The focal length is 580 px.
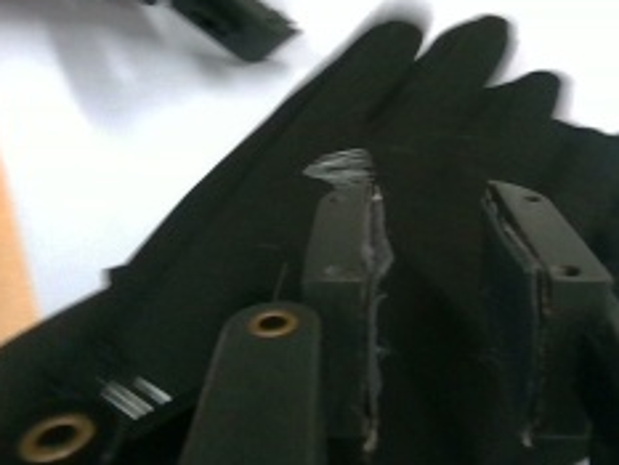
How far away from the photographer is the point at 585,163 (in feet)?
0.60

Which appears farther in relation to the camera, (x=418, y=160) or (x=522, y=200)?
(x=418, y=160)

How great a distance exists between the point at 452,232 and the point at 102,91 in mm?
137

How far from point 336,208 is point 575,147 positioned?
13.0 cm

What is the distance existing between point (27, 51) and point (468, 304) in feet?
0.62

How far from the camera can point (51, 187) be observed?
201 millimetres

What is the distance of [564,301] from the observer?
0.07 metres

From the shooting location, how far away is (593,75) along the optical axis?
0.20 meters

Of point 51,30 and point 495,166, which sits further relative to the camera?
point 51,30

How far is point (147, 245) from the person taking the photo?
0.18 meters

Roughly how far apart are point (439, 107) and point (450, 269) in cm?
6.3

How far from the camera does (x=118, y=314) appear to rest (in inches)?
6.75

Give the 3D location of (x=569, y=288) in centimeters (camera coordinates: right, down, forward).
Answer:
(3.3, 0.7, 7.1)

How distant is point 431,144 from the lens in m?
0.19

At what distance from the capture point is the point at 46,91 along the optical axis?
0.724 ft

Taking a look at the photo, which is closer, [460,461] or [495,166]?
[460,461]

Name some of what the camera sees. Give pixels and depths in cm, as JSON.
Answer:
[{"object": "black gloves", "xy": [269, 205], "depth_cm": 18.7}]

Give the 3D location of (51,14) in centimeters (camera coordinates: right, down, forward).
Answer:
(-10.2, -8.7, 23.9)
